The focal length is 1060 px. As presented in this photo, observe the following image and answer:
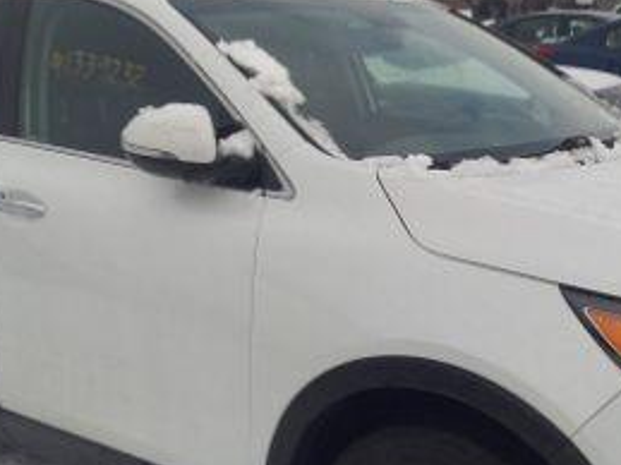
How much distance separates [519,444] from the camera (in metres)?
2.28

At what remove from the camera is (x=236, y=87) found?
113 inches

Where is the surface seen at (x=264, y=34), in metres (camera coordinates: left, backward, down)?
(0.13, -3.14, -0.56)

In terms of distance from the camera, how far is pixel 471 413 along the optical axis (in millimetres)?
2350

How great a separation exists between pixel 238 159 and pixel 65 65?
88cm

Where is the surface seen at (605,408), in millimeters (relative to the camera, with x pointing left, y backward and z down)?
(-594, -2077, 354)

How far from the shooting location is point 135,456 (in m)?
3.04

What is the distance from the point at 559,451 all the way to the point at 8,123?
82.1 inches

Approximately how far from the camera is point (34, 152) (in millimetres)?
3286

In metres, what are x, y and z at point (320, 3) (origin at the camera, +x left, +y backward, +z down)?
(-0.04, -3.49, -0.73)

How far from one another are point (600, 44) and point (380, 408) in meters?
10.6

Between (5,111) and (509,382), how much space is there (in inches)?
77.4

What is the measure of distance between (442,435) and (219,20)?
1.42 m

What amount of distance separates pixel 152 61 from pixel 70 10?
0.44 m

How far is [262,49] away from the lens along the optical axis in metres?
3.05

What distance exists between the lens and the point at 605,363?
6.90ft

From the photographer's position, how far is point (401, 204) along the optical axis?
251 centimetres

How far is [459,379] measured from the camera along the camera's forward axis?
7.46ft
